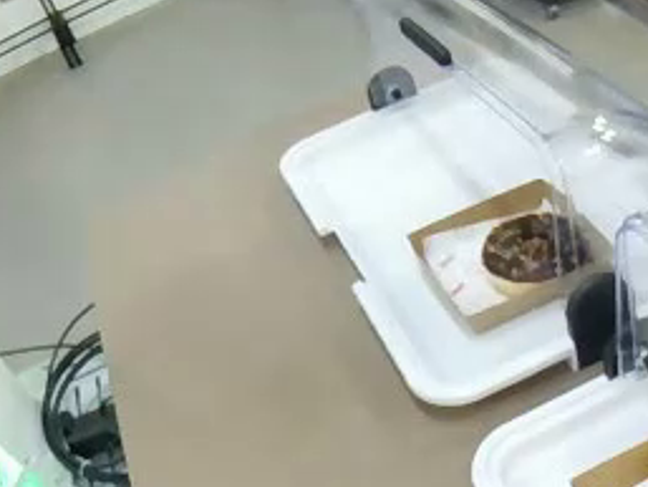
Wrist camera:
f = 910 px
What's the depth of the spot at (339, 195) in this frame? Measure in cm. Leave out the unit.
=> 95.6
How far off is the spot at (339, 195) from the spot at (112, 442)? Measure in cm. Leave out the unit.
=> 36.7
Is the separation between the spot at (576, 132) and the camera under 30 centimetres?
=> no
